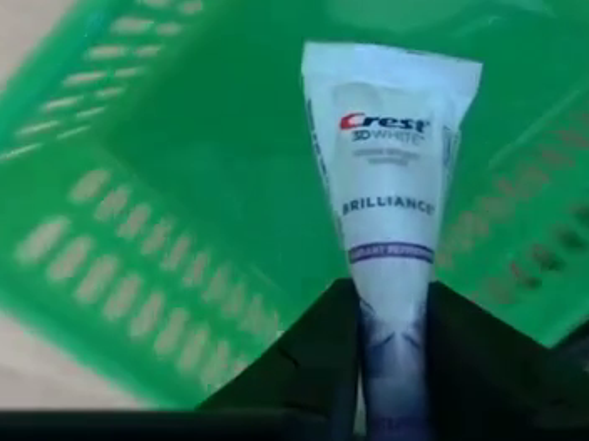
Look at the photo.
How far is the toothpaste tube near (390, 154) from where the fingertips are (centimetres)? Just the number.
3.1
